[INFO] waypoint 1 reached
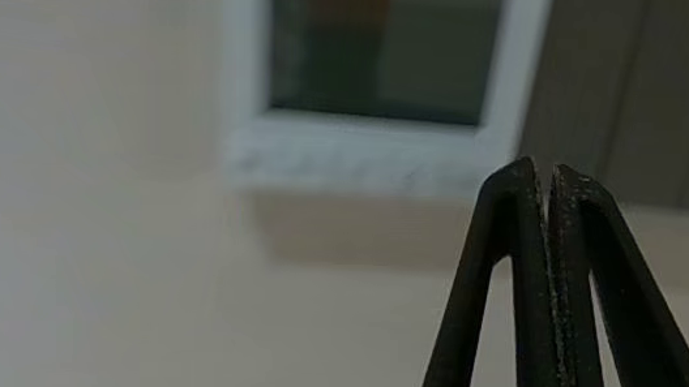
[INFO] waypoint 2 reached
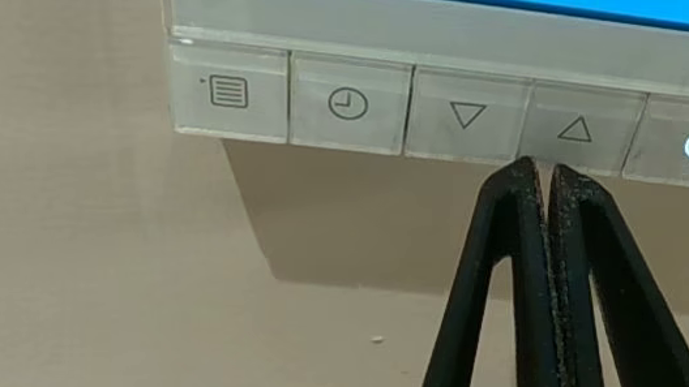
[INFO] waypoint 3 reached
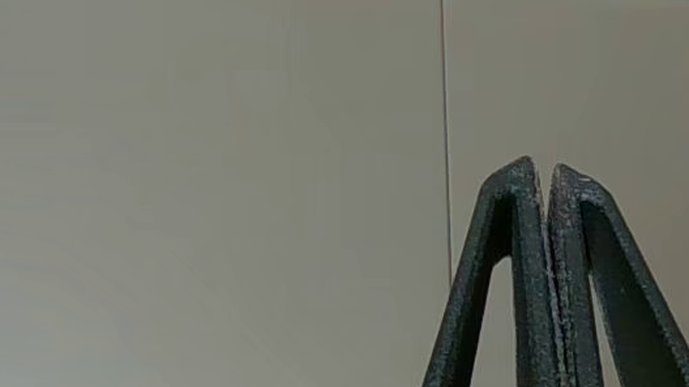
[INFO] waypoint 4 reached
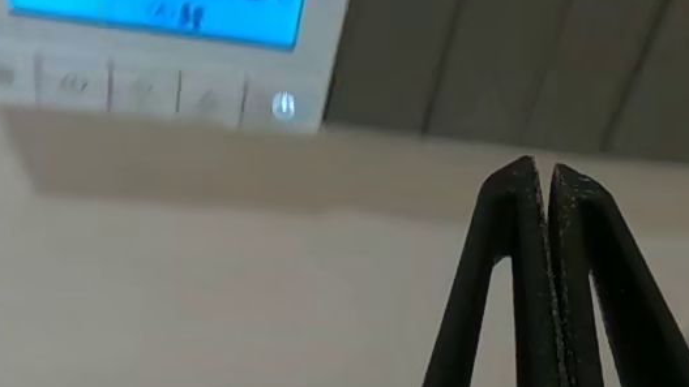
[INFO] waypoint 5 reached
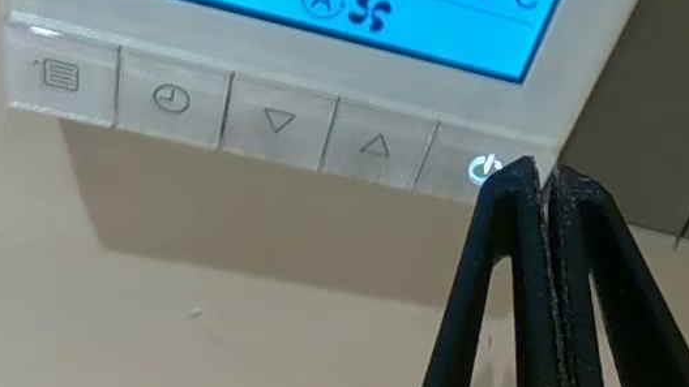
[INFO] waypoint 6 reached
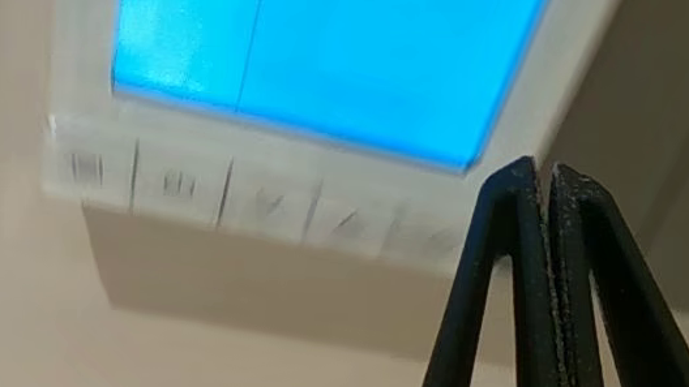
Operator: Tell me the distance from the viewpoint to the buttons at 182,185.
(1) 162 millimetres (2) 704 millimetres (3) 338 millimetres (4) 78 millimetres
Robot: 1
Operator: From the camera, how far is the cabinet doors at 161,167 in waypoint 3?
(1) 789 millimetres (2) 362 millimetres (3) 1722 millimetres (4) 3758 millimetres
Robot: 2
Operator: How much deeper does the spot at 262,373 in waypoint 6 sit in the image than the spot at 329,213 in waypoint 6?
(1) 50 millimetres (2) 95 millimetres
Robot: 1
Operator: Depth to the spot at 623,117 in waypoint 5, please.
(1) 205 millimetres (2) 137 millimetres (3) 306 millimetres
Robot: 2
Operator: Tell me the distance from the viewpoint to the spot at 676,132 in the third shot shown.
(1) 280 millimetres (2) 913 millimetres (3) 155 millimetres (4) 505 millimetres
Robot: 1
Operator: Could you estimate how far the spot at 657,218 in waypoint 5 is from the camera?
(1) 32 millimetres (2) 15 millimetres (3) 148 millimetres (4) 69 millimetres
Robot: 3
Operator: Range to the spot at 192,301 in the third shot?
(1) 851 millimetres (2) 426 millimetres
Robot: 2
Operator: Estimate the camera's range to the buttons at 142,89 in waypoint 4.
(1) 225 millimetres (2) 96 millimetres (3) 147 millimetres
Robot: 1
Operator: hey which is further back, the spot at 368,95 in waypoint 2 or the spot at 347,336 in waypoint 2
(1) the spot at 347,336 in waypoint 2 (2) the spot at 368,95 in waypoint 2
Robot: 1
